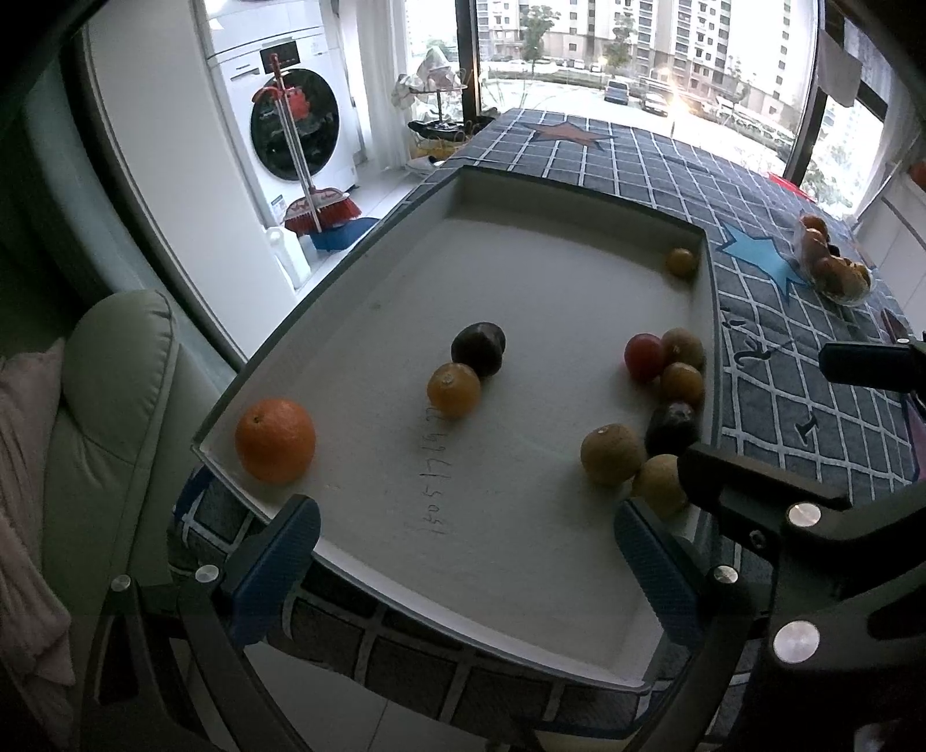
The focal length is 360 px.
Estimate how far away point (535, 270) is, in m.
0.224
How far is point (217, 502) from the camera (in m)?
0.145
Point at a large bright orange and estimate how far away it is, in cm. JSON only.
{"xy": [275, 439], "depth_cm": 13.1}
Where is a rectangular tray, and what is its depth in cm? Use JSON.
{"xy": [521, 277], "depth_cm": 21.9}
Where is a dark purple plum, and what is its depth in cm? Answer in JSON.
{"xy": [477, 349], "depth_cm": 16.1}
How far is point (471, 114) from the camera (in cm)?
139.2
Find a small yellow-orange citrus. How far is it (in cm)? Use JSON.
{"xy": [454, 389], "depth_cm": 15.0}
